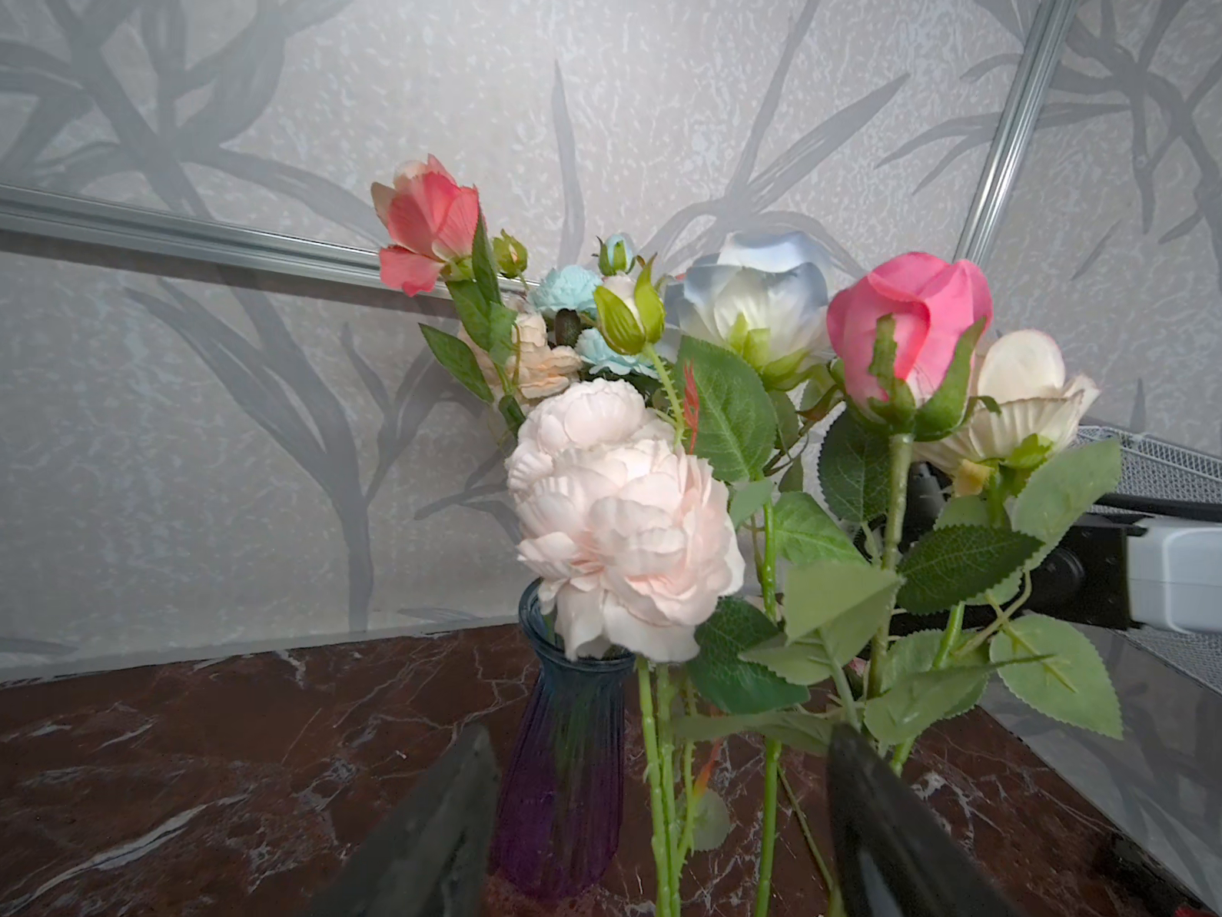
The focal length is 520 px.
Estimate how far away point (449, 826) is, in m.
0.075
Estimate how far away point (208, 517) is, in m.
0.522
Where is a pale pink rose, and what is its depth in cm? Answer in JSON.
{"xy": [628, 543], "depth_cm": 13.6}
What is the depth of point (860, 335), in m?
0.185
